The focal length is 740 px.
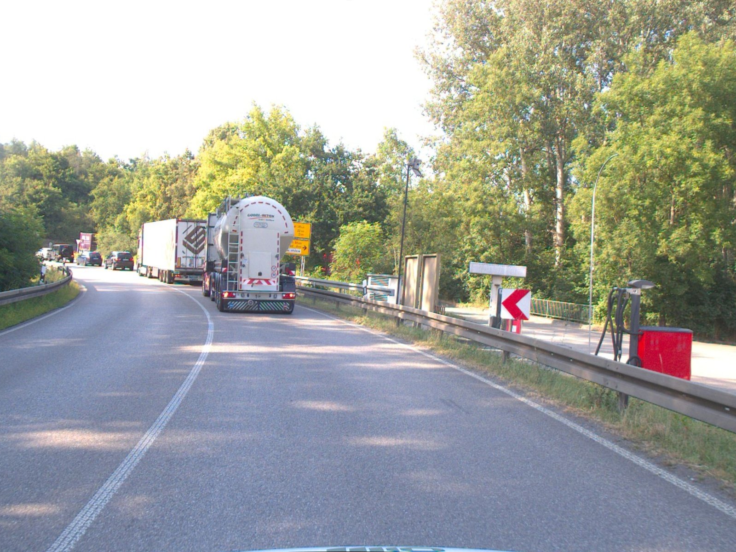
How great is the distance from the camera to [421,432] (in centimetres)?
710

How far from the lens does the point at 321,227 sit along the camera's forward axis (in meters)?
53.6

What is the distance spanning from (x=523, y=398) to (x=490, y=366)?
272cm

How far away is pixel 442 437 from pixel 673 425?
2.60 metres

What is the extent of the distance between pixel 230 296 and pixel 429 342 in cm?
1008

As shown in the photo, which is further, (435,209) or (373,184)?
(373,184)

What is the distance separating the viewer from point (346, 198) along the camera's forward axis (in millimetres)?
55587

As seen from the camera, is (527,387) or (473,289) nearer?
(527,387)

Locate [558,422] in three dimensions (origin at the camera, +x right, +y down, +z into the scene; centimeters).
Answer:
(197, 145, 775)

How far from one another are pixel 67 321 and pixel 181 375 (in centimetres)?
992

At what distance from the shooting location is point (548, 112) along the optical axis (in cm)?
4965

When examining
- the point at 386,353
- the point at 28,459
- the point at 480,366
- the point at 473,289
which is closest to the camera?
the point at 28,459

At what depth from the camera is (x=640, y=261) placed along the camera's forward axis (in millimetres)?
38172

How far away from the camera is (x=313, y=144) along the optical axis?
55.9 m

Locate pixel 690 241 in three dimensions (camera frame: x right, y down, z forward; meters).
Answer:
(16.08, -1.63, 37.53)

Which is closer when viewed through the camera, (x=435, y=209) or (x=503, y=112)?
(x=435, y=209)

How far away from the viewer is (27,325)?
57.8 ft

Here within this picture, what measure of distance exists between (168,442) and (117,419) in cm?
128

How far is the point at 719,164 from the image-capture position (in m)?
36.3

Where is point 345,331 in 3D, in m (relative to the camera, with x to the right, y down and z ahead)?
(-0.57, 1.34, 18.67)

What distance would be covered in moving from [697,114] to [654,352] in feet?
83.8

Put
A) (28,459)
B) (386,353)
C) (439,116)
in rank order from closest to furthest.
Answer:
(28,459), (386,353), (439,116)

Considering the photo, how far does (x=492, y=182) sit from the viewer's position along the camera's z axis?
52775mm
